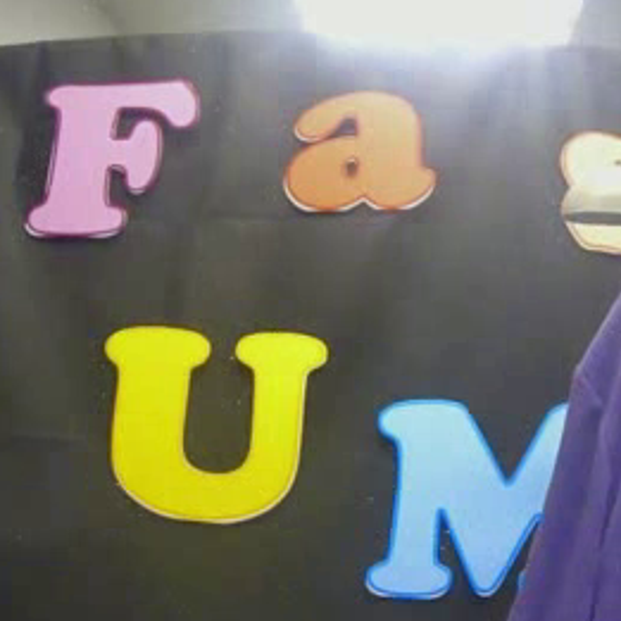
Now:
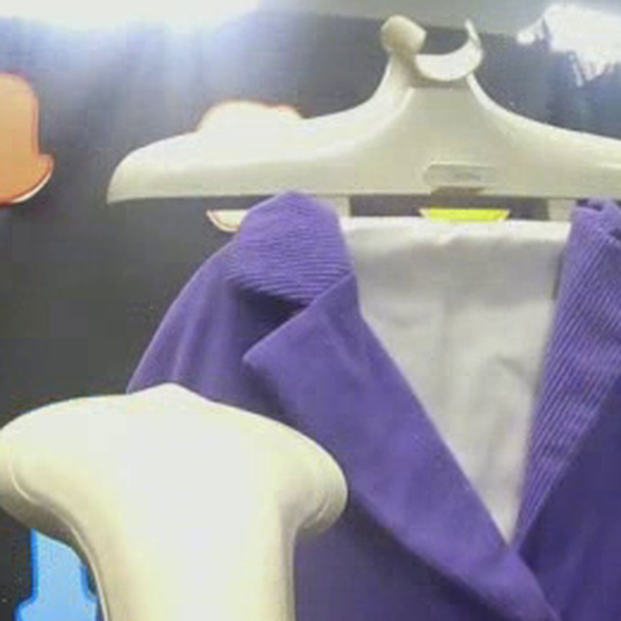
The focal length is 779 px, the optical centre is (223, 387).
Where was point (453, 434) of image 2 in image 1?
out of view
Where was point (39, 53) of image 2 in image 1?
[414, 76]
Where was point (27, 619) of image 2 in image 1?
[376, 581]
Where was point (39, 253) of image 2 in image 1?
[422, 256]
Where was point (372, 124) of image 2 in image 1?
out of view
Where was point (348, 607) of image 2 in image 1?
out of view
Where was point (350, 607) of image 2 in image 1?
out of view
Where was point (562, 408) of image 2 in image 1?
out of view
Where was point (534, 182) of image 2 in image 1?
out of view
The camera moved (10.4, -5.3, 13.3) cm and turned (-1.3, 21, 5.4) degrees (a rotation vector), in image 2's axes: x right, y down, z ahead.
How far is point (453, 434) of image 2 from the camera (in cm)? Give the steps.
Match in image 1: out of view, so can't triangulate
Estimated depth ≈ 40.0 cm
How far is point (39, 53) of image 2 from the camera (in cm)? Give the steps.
Match in image 1: (414, 76)
Lens distortion: too large to triangulate
Estimated depth ≈ 107.0 cm
